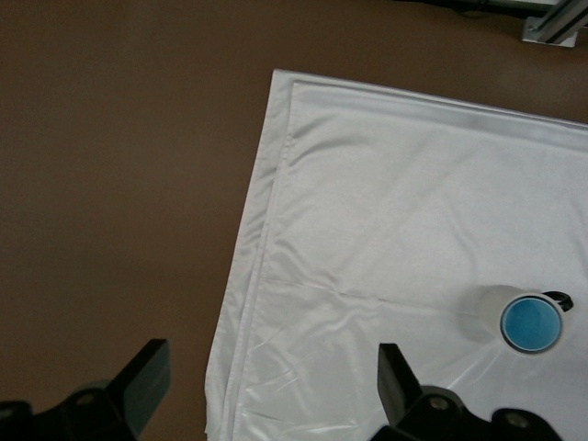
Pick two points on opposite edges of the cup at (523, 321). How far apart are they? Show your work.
Physical size: about 9.0 cm
Opposite edges: (520, 352), (527, 291)
Apparent size = sqrt((527 - 520)^2 + (352 - 291)^2) = 61 px
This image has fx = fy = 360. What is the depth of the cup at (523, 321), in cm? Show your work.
Distance = focal length * physical size / apparent size = 360 * 9.0 / 61 = 53.1 cm
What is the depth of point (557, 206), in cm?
58.5
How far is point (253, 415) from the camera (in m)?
0.643
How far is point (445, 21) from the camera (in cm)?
60.7
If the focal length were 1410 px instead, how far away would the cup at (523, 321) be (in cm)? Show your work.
Distance = focal length * physical size / apparent size = 1410 * 9.0 / 61 = 208.0 cm
